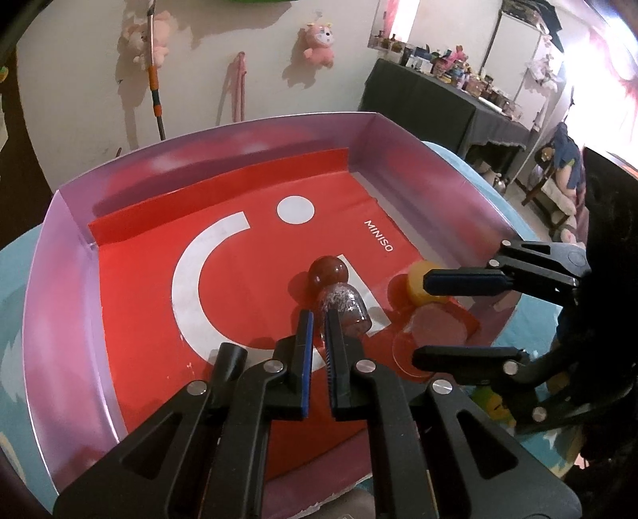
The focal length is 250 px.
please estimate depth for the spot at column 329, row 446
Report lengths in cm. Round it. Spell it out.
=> Eleven centimetres.
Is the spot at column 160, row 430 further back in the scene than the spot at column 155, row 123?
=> No.
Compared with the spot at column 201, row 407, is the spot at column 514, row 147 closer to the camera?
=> No.
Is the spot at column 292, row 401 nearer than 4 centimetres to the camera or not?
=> No.
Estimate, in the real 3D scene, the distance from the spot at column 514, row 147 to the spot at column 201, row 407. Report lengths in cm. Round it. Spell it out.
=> Two hundred twenty-seven centimetres.
